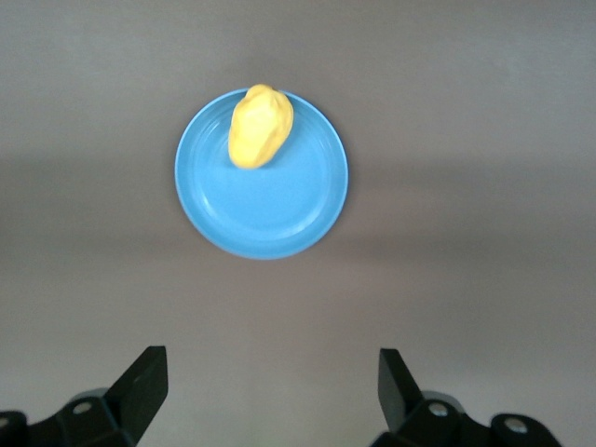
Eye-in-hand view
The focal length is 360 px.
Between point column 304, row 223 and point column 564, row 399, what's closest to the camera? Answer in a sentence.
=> The nearer one is point column 304, row 223.
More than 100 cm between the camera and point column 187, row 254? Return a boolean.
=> false
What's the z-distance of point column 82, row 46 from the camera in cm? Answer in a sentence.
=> That's 39.7 cm.
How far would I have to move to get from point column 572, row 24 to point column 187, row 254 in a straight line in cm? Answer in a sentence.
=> It comes to 51.5 cm.
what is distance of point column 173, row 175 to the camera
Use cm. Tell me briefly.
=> About 44.1 cm.
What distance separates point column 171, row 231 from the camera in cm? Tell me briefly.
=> 46.3 cm or so.
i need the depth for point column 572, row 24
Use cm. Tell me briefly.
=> Roughly 38.4 cm from the viewpoint.
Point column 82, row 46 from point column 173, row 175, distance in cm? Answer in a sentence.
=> I get 17.0 cm.
